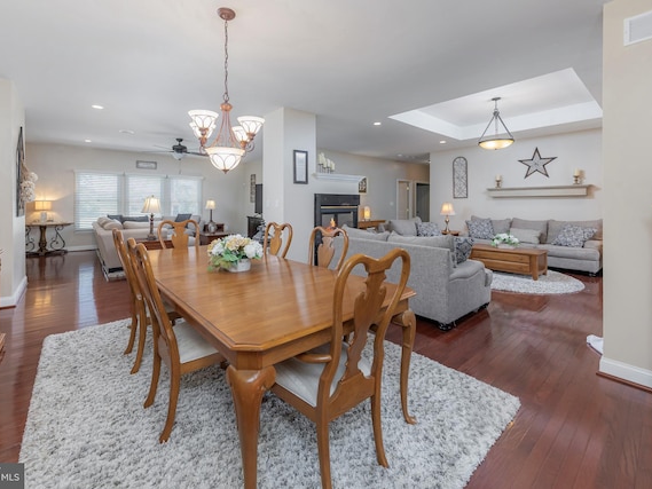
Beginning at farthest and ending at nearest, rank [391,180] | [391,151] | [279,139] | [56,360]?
[391,180] > [391,151] > [279,139] > [56,360]

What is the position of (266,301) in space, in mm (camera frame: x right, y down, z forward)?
(-294, 278, 1556)

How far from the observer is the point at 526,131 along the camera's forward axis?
6.21 metres

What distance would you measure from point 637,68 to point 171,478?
3506mm

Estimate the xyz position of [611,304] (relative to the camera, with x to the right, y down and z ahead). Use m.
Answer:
(1.96, 0.41, 2.32)

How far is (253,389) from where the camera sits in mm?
1112

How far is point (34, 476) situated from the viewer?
1327 millimetres

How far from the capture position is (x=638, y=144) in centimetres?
216

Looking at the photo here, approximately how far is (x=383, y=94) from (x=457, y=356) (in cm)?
316

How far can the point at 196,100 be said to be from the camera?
4211mm

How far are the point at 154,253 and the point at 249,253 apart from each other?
1.32m

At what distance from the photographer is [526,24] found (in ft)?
8.57

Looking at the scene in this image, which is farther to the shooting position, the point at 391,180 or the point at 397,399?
the point at 391,180

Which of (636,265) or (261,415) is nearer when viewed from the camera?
(261,415)

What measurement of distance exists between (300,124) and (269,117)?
0.50 metres

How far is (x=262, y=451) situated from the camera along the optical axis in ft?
5.00

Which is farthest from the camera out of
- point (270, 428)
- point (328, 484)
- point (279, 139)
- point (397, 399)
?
point (279, 139)

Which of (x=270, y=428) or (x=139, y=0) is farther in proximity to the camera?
(x=139, y=0)

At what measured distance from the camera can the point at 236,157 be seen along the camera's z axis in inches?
108

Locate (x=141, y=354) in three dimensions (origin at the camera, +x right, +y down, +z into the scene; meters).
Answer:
(-1.30, 0.77, 2.21)

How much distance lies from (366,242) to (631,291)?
2182 mm

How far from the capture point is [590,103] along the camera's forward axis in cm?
536

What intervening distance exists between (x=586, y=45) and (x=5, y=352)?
557 cm
